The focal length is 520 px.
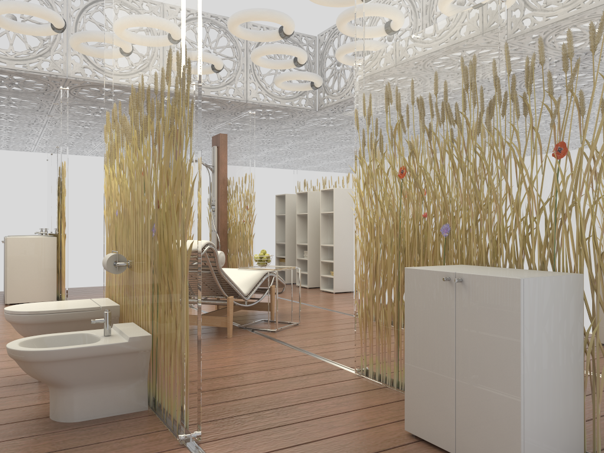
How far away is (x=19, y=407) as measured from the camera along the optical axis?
2.63 meters

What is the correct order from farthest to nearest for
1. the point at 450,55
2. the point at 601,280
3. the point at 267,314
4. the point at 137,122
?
the point at 267,314 → the point at 137,122 → the point at 450,55 → the point at 601,280

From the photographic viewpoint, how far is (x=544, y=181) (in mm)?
2109

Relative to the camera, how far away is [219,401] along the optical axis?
2.71 m

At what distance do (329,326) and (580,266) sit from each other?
3.06m

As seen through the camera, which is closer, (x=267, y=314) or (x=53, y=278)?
(x=267, y=314)

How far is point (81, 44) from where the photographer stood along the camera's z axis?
614 cm

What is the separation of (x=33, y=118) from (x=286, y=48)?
5.18m

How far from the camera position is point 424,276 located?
218cm

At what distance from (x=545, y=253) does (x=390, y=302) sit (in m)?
1.00

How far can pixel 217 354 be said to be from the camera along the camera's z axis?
3.75 meters

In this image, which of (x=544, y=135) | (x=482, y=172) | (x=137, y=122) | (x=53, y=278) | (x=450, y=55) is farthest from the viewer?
(x=53, y=278)

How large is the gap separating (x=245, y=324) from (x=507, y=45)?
3350mm

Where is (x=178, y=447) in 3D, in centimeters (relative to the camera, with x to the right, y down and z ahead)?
(-51, 91, 215)

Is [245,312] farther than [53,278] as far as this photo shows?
No

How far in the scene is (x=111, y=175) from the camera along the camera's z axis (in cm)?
346

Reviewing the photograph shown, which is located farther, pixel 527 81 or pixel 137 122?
pixel 137 122

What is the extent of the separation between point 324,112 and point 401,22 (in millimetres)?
5664

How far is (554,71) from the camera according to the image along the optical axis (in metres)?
2.08

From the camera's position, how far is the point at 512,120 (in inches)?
88.3

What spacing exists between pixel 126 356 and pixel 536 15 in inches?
92.8

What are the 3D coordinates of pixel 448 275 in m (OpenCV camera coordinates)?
(0.58, 0.19, 2.07)

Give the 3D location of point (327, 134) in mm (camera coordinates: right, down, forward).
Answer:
(387, -1417, 8079)
